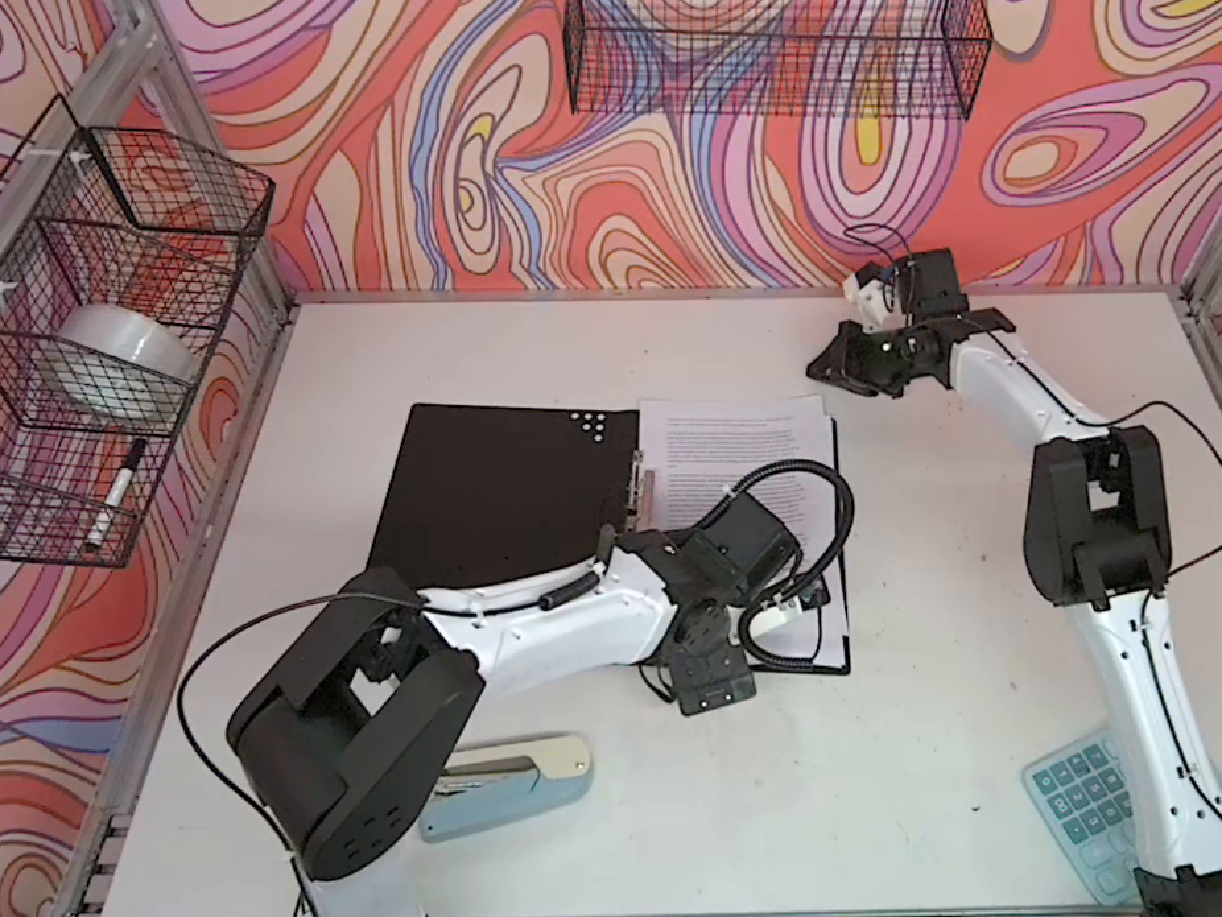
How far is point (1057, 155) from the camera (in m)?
1.144
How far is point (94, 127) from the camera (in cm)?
83.0
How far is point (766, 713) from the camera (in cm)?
89.1
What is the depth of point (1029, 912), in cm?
81.8
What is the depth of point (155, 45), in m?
0.963
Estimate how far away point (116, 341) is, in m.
0.751
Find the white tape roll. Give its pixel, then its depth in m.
(127, 331), 0.754 m
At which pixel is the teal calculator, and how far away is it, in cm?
(1080, 788), 83.4 cm
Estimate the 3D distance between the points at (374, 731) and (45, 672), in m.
0.554
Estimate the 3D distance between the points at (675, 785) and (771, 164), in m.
0.690
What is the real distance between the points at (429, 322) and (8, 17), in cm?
55.3
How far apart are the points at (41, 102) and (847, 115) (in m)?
0.776
